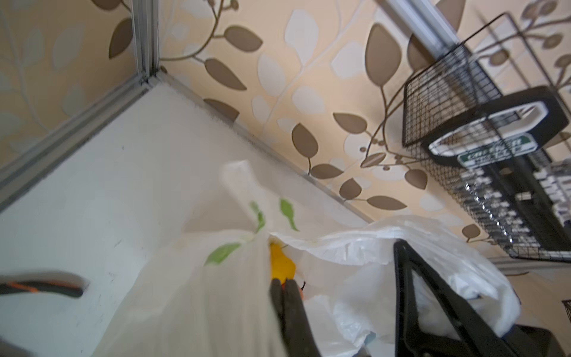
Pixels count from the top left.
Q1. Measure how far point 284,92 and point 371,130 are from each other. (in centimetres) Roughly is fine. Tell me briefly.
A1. Straight-line distance, point 284,92 to point 371,130: 22 centimetres.

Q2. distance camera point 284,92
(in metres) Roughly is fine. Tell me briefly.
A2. Point 284,92 sits 0.46 metres from the camera.

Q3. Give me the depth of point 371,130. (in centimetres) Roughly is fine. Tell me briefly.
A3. The depth of point 371,130 is 46 centimetres.

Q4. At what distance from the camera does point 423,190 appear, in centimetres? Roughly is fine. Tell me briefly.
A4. From where the picture was taken, point 423,190 is about 56 centimetres away.

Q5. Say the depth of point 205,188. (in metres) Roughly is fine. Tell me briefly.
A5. The range from the camera to point 205,188 is 0.45 metres.

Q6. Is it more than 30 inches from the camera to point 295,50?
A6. No

